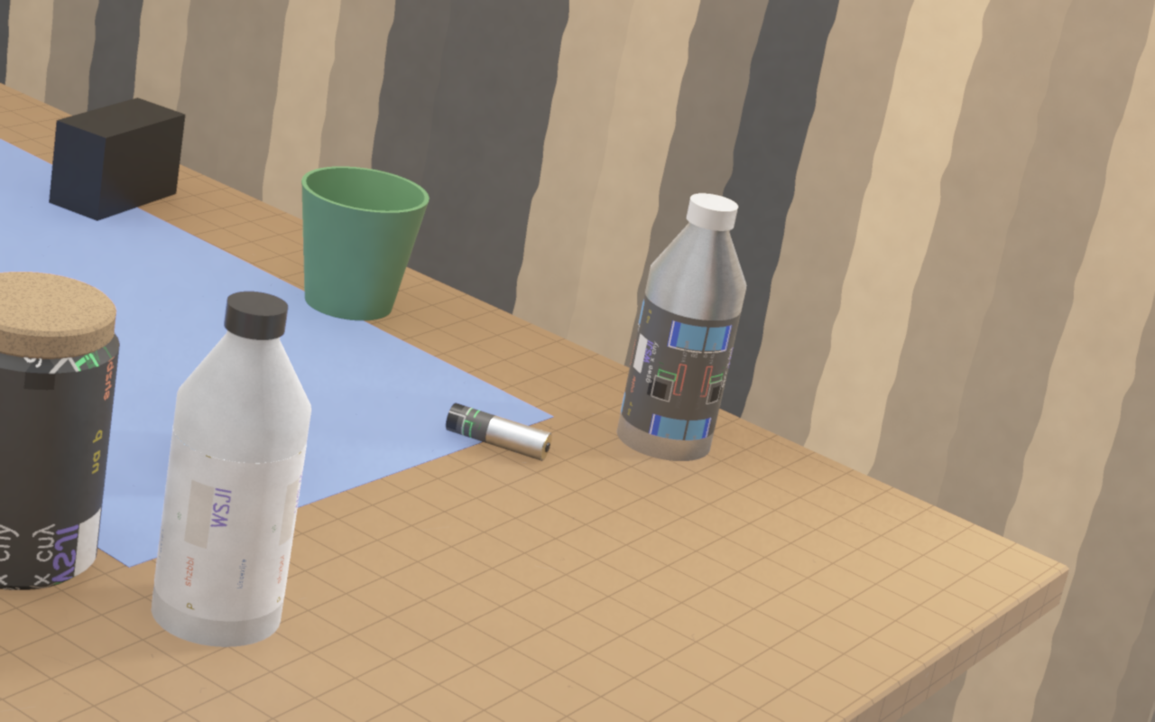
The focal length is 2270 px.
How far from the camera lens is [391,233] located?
5.017 feet

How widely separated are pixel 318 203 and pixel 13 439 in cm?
44.6

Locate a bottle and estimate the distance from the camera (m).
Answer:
[685,337], 1.410 m

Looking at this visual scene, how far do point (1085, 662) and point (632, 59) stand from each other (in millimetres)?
587

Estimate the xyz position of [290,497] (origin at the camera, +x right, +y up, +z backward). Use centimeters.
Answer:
(-14.3, -6.8, -112.9)

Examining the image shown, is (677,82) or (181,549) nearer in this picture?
(181,549)

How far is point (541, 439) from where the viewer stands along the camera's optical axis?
139.8 cm

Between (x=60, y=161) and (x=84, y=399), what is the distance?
0.562 metres

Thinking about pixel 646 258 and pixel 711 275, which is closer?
pixel 711 275

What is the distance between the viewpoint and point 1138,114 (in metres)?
1.574

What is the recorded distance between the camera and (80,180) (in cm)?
164.0

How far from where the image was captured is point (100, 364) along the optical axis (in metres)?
1.123

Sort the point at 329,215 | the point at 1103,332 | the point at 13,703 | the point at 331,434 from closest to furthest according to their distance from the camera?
1. the point at 13,703
2. the point at 331,434
3. the point at 329,215
4. the point at 1103,332

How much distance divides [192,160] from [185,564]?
41.64 inches

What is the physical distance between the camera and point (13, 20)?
223.6 centimetres

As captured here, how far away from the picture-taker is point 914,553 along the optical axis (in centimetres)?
138.2

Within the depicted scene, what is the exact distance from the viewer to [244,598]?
113.4cm

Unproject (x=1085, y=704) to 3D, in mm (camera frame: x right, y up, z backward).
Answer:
(380, -257, -1699)
